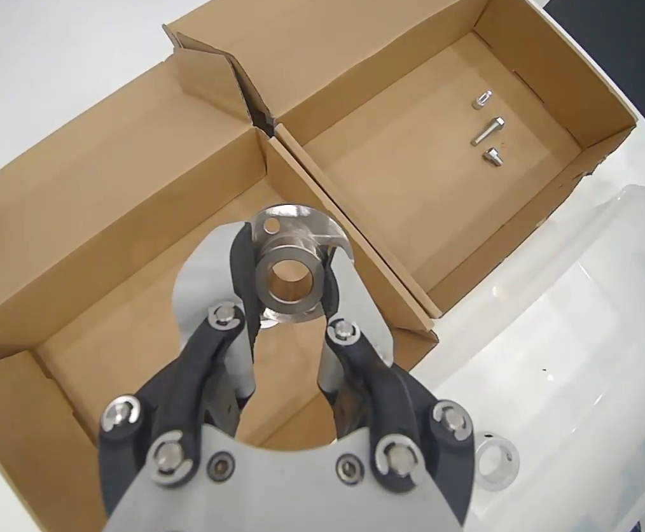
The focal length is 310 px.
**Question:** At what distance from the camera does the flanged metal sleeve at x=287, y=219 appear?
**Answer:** 12.9 centimetres

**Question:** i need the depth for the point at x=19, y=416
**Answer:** 20.6 centimetres

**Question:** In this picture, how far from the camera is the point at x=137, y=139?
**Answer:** 29.2 centimetres

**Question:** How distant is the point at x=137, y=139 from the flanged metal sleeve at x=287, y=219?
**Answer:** 26.9 centimetres

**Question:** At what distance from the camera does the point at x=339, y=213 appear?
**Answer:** 25.2 centimetres

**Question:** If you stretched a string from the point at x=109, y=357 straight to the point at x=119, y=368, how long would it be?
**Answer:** 1.4 centimetres

